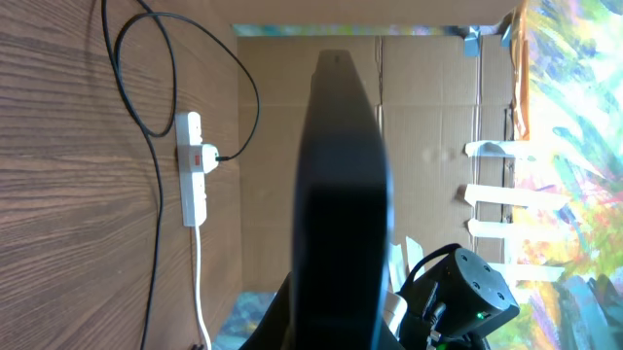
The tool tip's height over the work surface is 241 mm.
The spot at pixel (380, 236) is 255 mm above the work surface.
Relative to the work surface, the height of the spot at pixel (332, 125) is 247 mm.
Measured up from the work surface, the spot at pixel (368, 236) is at 252 mm.
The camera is 244 mm above the work surface.
